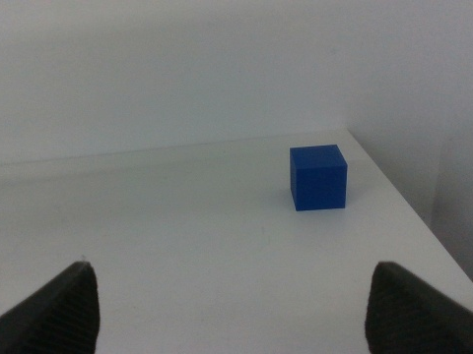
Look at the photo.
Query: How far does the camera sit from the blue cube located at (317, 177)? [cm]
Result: About 45.1 centimeters
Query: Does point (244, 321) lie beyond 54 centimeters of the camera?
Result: No
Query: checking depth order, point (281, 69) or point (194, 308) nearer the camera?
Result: Point (194, 308)
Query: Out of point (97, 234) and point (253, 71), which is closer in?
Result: Point (97, 234)
